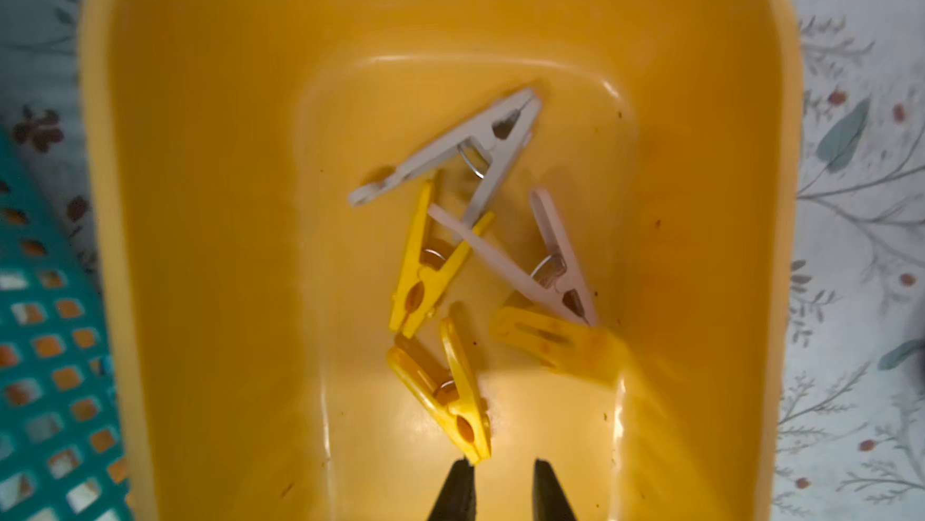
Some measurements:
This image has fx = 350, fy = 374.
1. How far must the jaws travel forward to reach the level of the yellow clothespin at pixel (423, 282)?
Approx. 61 mm.
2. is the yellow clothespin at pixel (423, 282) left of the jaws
Yes.
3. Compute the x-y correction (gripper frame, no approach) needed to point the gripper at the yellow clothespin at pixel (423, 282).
32 mm left and 26 mm up.
